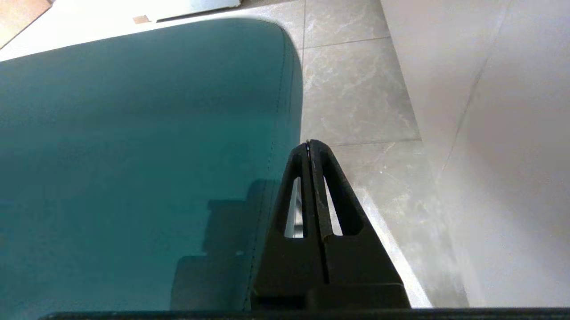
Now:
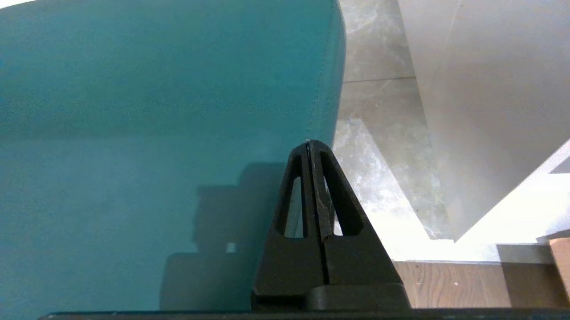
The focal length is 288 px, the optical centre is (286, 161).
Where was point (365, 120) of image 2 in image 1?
[370, 189]
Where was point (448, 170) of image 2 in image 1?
[471, 271]
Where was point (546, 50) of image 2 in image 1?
out of view
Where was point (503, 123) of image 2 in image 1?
[553, 262]
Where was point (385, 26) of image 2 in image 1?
[386, 82]
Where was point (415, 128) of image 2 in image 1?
[425, 199]
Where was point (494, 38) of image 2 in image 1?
[528, 151]
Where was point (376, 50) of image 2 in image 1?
[377, 107]
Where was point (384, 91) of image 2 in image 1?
[389, 154]
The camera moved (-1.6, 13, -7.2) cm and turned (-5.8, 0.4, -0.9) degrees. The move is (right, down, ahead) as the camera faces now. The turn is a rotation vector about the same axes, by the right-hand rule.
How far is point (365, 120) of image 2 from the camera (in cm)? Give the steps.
Match in image 1: (370, 189)
Lens distortion: small
Without the rotation = (370, 189) rotated by (5.8, -0.4, 0.9) degrees = (367, 161)
Disparity in y = 161 - 120 = 41 px
Pixels from centre = 161 - 161 = 0 px
Depth = (focal length × move down - pixels from centre × move ahead) / disparity = (288 × 13 - 0 × (-7.2)) / 41 = (3744 - 0) / 41 = 3744 / 41 = 91.3 cm
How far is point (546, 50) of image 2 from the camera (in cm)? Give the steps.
Match in image 1: out of view, so can't triangulate
Depth ≈ 29.5 cm
